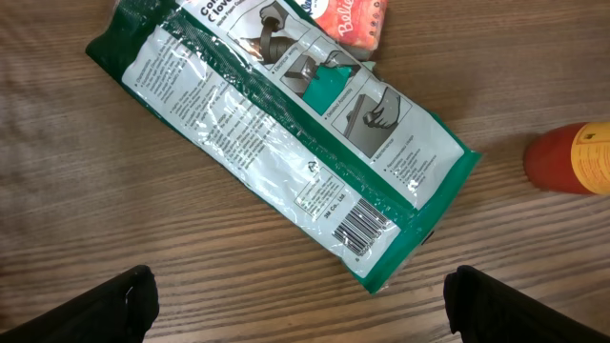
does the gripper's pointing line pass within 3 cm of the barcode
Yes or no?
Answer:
no
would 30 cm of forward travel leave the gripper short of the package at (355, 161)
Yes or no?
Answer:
no
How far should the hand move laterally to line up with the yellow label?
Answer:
right 21.8 cm
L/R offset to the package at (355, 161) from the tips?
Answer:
right 3.6 cm
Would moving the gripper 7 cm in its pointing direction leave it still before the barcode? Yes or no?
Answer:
yes
